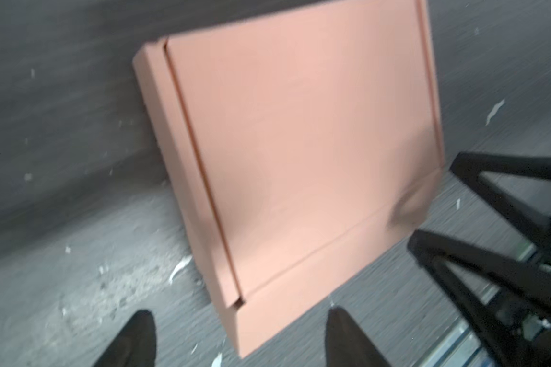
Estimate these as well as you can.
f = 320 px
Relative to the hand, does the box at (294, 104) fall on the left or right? Right.
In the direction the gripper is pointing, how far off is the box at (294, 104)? 6.8 centimeters.
